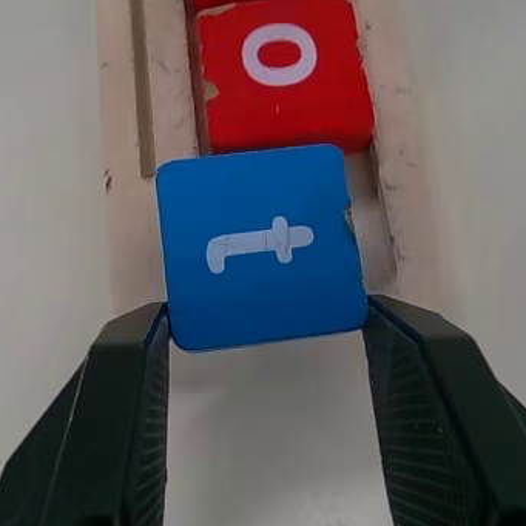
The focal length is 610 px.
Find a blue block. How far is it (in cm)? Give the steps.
Location: (261, 250)
Edge pixels: (164, 258), (354, 235)
Apparent span = √((354 − 164)² + (258 − 235)²) = 191 px
Physical span ≈ 3.0 cm
Depth = focal length × physical span ÷ apparent span = 610 × 3.0 ÷ 191 = 9.6 cm
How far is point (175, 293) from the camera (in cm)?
9.3
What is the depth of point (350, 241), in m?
0.09
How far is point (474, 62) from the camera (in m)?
0.14
